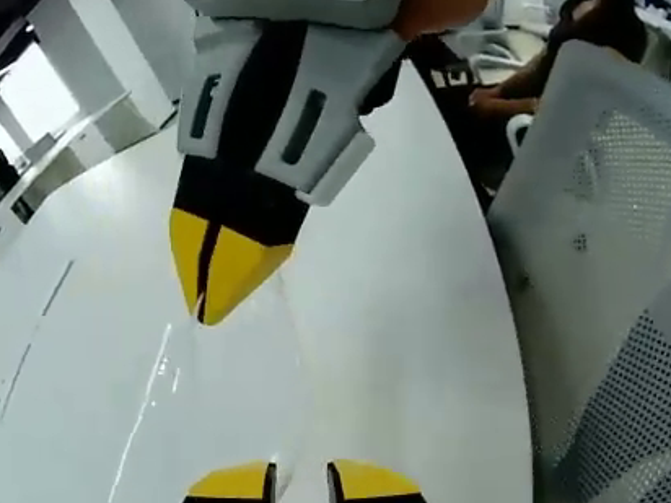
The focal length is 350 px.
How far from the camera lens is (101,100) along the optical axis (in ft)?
9.60

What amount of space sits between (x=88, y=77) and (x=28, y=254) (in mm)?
3450

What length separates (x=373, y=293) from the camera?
255 mm

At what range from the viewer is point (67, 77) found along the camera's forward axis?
2.67 m

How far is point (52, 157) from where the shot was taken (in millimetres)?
2071

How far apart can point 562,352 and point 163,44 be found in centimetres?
437.2

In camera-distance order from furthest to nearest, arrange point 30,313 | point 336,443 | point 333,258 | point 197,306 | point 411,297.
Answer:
1. point 30,313
2. point 333,258
3. point 411,297
4. point 336,443
5. point 197,306

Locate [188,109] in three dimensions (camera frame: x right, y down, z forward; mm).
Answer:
(-57, -60, 123)

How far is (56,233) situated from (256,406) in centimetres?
69.9

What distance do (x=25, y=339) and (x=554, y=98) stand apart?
0.69 metres

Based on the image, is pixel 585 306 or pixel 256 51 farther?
pixel 585 306

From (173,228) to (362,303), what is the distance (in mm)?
153

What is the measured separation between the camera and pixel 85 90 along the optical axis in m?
2.82

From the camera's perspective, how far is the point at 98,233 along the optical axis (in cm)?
48.5

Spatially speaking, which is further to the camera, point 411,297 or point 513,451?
point 411,297

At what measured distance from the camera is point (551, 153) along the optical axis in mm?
203

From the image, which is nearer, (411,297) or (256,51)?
(256,51)

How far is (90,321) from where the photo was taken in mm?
330

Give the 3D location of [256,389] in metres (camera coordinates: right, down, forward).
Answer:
(-0.055, 0.096, 0.223)

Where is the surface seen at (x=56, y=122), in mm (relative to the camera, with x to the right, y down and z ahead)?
(-3377, -1822, 3062)

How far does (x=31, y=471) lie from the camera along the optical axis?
198 millimetres

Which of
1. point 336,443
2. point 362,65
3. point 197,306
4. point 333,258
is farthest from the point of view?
point 333,258

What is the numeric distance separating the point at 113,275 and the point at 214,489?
39.9cm
